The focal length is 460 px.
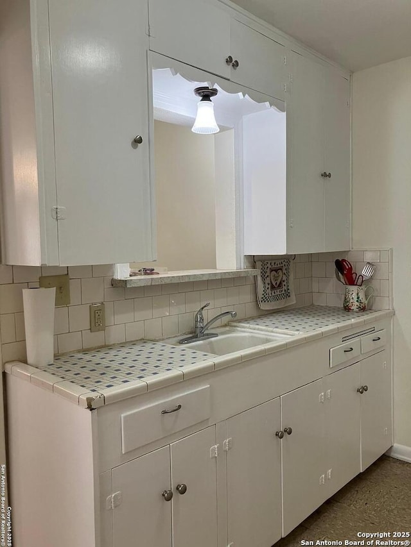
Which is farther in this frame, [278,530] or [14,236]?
[278,530]

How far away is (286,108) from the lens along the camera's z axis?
244 cm

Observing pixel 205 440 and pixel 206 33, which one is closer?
pixel 205 440

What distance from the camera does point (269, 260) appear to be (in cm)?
282

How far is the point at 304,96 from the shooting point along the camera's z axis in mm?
2582

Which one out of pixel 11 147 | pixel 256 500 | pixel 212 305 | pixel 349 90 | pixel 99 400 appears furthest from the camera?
pixel 349 90

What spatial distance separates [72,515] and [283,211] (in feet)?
5.76

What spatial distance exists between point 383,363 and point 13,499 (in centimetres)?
218

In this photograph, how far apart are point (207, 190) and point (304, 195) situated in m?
0.62

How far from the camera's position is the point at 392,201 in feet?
9.48

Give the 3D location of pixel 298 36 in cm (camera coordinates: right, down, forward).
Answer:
(50, -127, 246)

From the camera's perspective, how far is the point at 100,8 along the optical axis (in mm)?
1604

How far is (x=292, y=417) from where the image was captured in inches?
81.8

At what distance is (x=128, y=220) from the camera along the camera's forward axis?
1727mm

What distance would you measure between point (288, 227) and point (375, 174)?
2.84 feet

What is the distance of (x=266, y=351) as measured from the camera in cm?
189

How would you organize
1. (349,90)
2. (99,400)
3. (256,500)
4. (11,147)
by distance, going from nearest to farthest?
1. (99,400)
2. (11,147)
3. (256,500)
4. (349,90)

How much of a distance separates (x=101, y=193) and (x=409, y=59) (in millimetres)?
2204

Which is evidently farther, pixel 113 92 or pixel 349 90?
pixel 349 90

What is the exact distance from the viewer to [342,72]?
2920 mm

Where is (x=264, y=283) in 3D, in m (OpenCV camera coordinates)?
(0.36, 0.06, 2.76)

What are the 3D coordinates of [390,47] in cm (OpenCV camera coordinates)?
(106, -130, 263)

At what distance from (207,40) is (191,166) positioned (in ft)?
2.94
